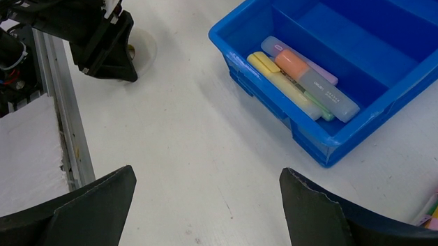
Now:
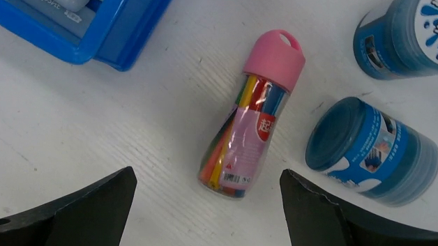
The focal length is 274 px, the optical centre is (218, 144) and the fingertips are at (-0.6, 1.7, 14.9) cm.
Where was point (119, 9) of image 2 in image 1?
[366, 122]
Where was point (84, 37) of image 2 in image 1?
[339, 133]
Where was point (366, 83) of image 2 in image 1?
out of view
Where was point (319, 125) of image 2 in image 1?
out of view
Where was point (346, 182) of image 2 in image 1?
out of view
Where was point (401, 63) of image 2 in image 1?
out of view
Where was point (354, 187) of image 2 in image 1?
out of view
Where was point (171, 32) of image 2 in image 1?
[369, 151]
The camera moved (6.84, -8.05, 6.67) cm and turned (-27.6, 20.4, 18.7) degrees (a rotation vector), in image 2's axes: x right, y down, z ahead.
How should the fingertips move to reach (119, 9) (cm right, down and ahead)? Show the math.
Same point in image 1: (366, 122)
Lens distortion: small
Corrected for the turn = (366, 122) rotated by (27.6, -20.4, -18.7) degrees = (235, -53)
Shift in x = 235 - 119 = 116 px
Pixels from centre = 235 - 218 = 17 px
Depth = (focal length * move right - pixels from centre * move ahead) / shift = (274 * 6.84 - 17 * 6.67) / 116 = (1874.16 - 113.39) / 116 = 1760.77 / 116 = 15.2 cm
Right of the camera ~ -5.6 cm
Down from the camera ~ -7.6 cm
From the fingertips = (right, down, depth) - fingertips = (-5.6, -7.6, 15.2) - (-0.6, 1.7, 14.9) = (-5.0, -9.3, 0.3) cm
Would the fingertips close on that exact spot? no
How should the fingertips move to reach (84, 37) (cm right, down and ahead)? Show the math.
Same point in image 1: (339, 133)
Lens distortion: small
Corrected for the turn = (339, 133) rotated by (27.6, -20.4, -18.7) degrees = (212, -33)
Shift in x = 212 - 84 = 128 px
Pixels from centre = 212 - 218 = -6 px
Depth = (focal length * move right - pixels from centre * move ahead) / shift = (274 * 6.84 - (-6) * 6.67) / 128 = (1874.16 - (-40.02)) / 128 = 1914.18 / 128 = 15.0 cm
Right of the camera = (x - centre x) * depth / focal length = (84 - 218) * 15.0 / 274 = -7.3 cm
Down from the camera = (y - centre y) * depth / focal length = (37 - 144) * 15.0 / 274 = -5.9 cm
From the fingertips = (right, down, depth) - fingertips = (-7.3, -5.9, 15.0) - (-0.6, 1.7, 14.9) = (-6.7, -7.6, 0.1) cm
Would the fingertips close on that exact spot? no
